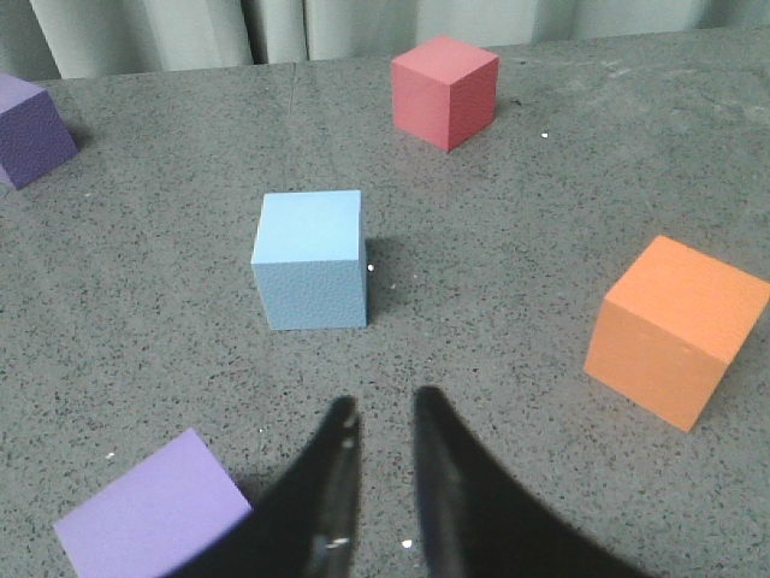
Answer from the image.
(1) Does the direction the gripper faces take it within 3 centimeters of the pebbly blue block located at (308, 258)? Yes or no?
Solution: no
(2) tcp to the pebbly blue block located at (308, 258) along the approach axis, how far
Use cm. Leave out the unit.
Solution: 20.9
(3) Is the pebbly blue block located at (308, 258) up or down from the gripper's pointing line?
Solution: down
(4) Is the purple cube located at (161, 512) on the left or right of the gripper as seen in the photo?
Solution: left
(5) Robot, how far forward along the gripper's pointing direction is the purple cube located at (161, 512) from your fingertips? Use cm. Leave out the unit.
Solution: 8.5
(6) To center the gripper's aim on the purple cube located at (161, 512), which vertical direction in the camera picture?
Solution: down
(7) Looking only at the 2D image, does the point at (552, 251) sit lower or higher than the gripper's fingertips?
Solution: higher
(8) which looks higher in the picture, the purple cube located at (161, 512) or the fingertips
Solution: the fingertips
